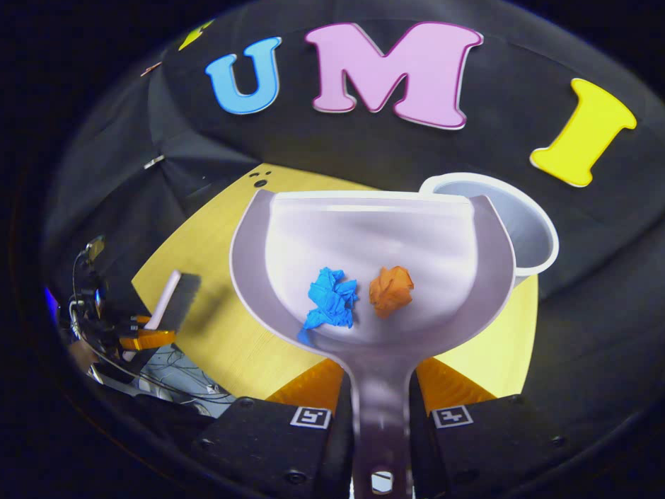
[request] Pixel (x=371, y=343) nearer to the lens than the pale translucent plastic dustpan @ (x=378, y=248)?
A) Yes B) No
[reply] A
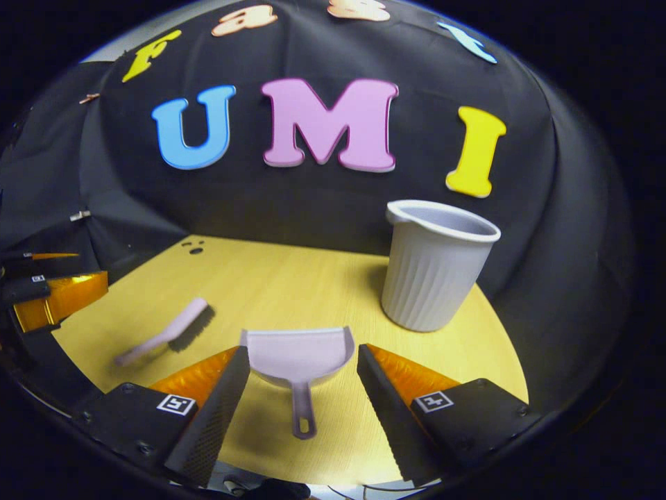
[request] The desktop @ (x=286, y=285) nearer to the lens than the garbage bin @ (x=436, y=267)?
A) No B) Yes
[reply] A
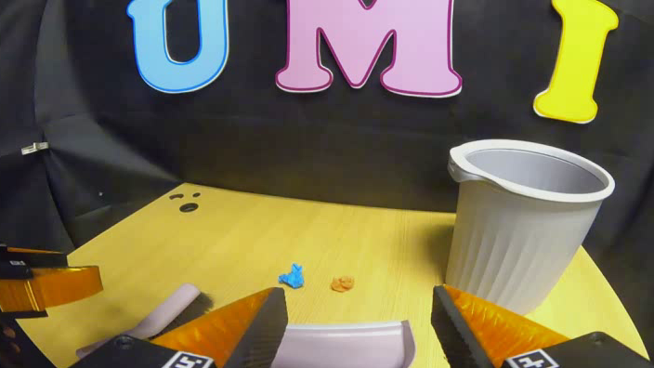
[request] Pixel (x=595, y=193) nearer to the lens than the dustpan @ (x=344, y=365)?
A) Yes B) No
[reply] A
